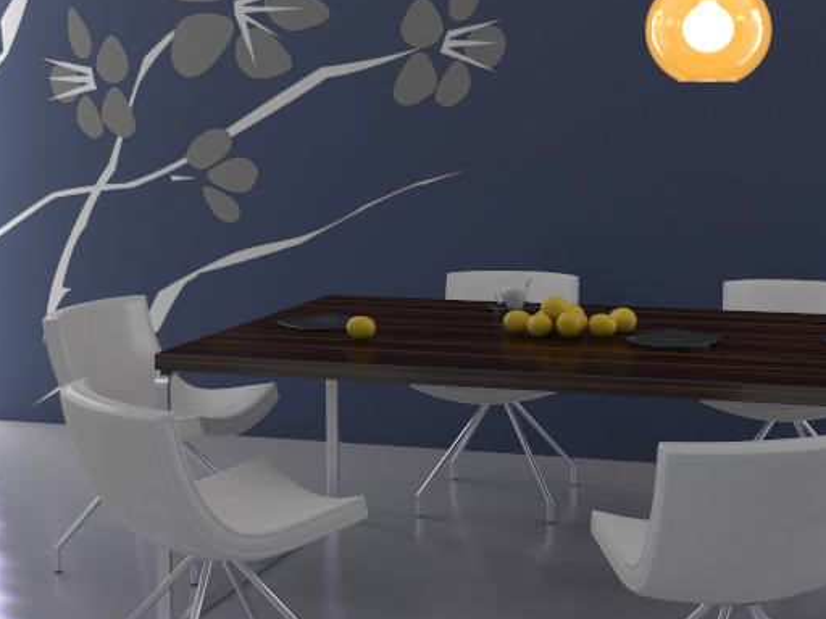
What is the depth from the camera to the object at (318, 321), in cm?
436.0
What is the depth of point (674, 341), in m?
4.050
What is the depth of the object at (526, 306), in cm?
465.9
